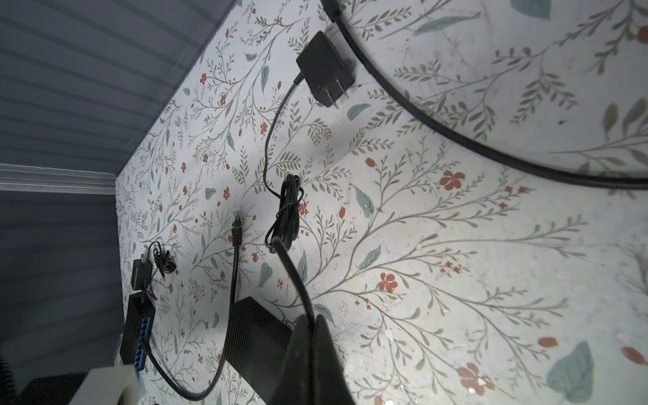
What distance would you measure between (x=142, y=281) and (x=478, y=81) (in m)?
0.59

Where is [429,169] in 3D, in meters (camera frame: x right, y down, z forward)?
(0.089, -0.020, 0.173)

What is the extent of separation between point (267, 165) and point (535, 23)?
247mm

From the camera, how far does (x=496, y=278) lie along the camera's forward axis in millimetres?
147

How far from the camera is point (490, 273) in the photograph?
149mm

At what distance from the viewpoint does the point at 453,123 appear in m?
0.16

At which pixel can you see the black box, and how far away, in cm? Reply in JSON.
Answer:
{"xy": [255, 333], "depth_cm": 24.3}

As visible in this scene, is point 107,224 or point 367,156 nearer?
point 367,156

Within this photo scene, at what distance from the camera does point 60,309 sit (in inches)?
21.57

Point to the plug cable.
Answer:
(291, 270)

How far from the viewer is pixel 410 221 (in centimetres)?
17.9

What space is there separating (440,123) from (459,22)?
0.07 metres

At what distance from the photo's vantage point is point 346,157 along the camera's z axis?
0.21 m

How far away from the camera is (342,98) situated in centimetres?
21.9

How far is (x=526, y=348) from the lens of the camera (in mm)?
138

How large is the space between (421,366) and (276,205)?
193 millimetres

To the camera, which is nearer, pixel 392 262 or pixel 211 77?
pixel 392 262

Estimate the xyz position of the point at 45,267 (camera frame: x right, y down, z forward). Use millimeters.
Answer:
(-650, 160, 551)

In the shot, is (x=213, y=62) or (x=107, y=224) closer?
(x=213, y=62)
